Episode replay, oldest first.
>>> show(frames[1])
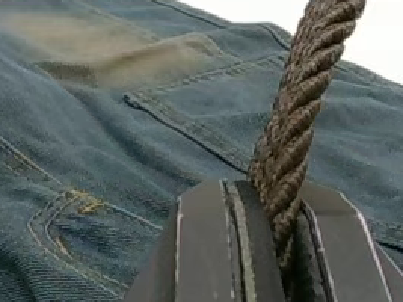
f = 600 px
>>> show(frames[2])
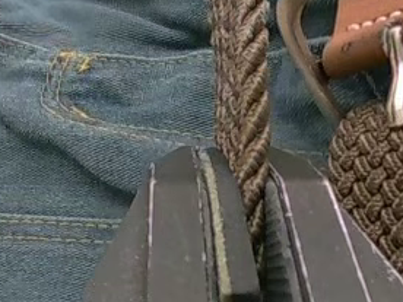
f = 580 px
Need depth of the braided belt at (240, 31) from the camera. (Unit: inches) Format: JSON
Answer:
{"answer_in": 3.4}
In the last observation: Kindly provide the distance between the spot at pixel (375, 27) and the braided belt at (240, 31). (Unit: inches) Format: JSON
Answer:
{"answer_in": 1.8}
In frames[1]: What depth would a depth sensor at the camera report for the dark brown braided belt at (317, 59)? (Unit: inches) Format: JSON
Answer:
{"answer_in": 3.1}
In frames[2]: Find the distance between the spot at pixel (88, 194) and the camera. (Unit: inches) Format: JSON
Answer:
{"answer_in": 7.7}
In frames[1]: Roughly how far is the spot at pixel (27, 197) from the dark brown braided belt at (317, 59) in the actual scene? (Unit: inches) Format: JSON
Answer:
{"answer_in": 7.1}
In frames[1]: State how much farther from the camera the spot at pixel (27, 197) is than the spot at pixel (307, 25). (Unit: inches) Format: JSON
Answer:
{"answer_in": 5.9}
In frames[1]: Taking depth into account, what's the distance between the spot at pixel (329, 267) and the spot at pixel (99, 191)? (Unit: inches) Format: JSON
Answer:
{"answer_in": 7.5}
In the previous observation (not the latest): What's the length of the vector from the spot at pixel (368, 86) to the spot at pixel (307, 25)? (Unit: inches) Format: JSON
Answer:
{"answer_in": 12.5}
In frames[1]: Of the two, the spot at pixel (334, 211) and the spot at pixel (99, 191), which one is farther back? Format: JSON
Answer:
{"answer": "spot at pixel (99, 191)"}
